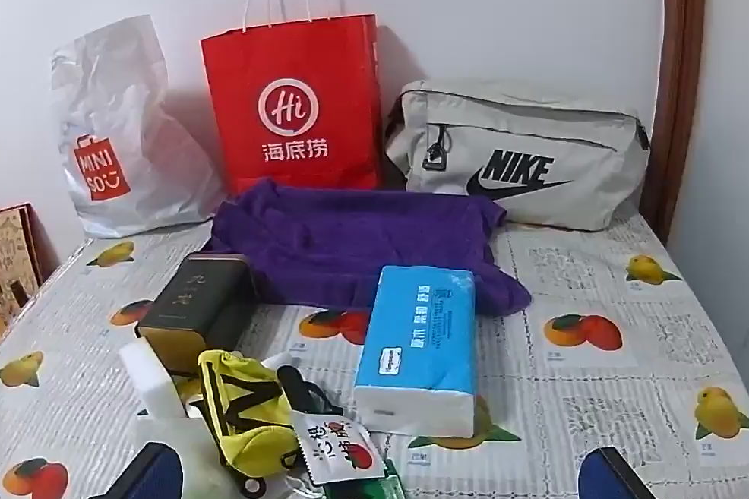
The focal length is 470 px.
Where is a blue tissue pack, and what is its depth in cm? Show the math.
Location: (415, 378)
Edges: (362, 350), (474, 352)
Size in the image = √((474 − 362)² + (352 − 350)²) = 112 px
Real size ≈ 8.6 cm
Distance from the camera = focal length × real size / size in the image = 470 × 8.6 / 112 = 36.1 cm
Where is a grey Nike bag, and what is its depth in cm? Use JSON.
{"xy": [554, 159], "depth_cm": 56.5}
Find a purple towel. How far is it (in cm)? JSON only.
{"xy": [318, 247], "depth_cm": 58.0}
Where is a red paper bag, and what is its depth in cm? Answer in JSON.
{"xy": [293, 90], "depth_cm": 57.5}
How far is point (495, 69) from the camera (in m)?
0.65
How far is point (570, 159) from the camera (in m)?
0.56
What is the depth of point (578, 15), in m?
0.58
